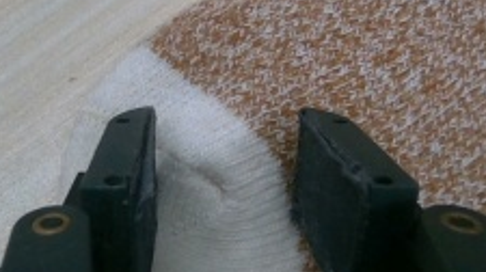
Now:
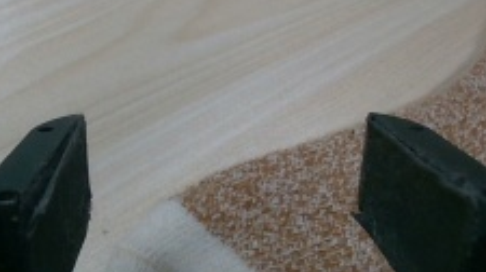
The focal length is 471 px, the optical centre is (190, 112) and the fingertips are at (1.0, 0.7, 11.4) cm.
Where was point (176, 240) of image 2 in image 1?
[148, 95]
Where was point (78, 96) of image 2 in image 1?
out of view
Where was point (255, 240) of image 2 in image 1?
[245, 84]
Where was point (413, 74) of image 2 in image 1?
out of view
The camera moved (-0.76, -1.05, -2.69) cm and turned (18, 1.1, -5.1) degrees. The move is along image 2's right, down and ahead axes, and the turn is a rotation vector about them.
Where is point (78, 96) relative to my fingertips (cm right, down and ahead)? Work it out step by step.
Match in image 1: out of view, so can't triangulate
Depth by eye ~ 18.0 cm
Right of the camera = (x - centre x) * depth / focal length = (78 - 190) * 18.0 / 471 = -4.3 cm
Down from the camera = (y - centre y) * depth / focal length = (96 - 112) * 18.0 / 471 = -0.6 cm
Offset = (right, down, depth) - fingertips = (-4.3, -0.6, 18.0) - (1.0, 0.7, 11.4) = (-5.3, -1.3, 6.6) cm
Between the fingers? no
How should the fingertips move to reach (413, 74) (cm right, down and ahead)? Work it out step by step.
Match in image 1: out of view, so can't triangulate
Depth by eye ~ 20.7 cm
Right of the camera = (x - centre x) * depth / focal length = (413 - 190) * 20.7 / 471 = 9.8 cm
Down from the camera = (y - centre y) * depth / focal length = (74 - 112) * 20.7 / 471 = -1.7 cm
Offset = (right, down, depth) - fingertips = (9.8, -1.7, 20.7) - (1.0, 0.7, 11.4) = (8.8, -2.4, 9.3) cm
Between the fingers? no
